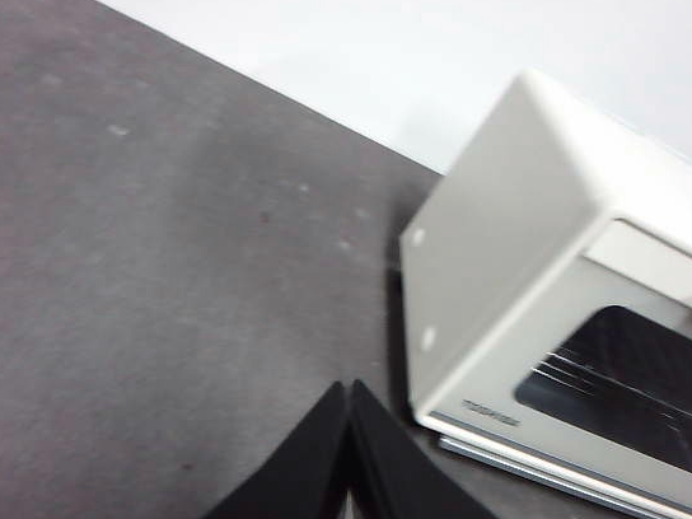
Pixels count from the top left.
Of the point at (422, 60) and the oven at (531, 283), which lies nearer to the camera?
the oven at (531, 283)
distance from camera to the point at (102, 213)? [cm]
41.0 cm
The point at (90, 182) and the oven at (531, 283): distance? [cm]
31.9 cm
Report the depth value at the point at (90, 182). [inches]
16.9 in
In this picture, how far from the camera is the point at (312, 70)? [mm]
703 mm
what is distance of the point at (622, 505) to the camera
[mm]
406 mm
